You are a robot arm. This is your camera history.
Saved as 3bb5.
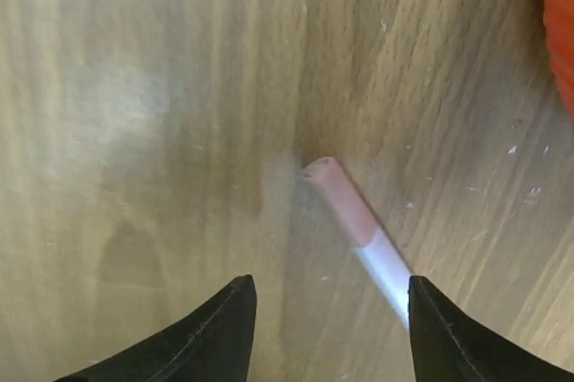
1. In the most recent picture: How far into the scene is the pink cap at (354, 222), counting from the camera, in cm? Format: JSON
{"answer_cm": 17.4}
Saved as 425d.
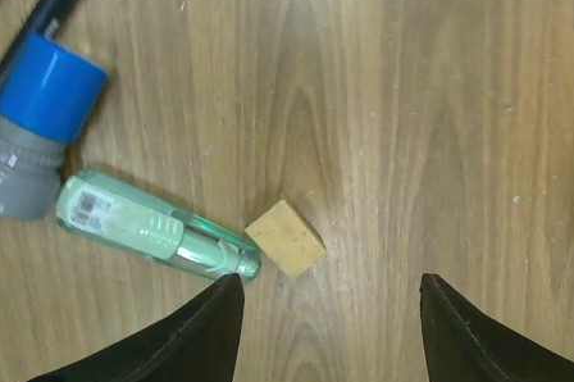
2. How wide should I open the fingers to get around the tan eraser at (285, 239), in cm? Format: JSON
{"answer_cm": 3.1}
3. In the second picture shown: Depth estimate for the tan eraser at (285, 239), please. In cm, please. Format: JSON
{"answer_cm": 22.1}
